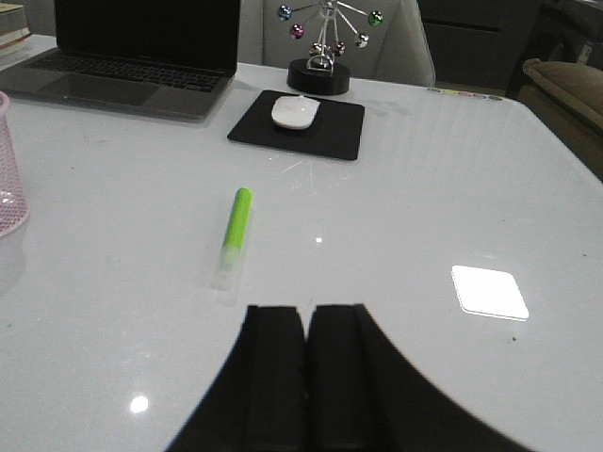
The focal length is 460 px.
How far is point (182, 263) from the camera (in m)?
0.371
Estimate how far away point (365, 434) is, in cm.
7.7
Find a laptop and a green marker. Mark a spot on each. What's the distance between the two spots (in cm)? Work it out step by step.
Laptop: at (149, 56), depth ~ 77.5 cm
Green marker: at (229, 267), depth ~ 37.2 cm
Gap in the image plane ~ 36.0 cm
Depth gap = 77.5 - 37.2 = 40.3 cm
Straight-line distance = sqrt(gap in the image plane**2 + depth gap**2) = sqrt(36.0**2 + 40.3**2) = 54.0 cm
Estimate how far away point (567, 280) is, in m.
0.408
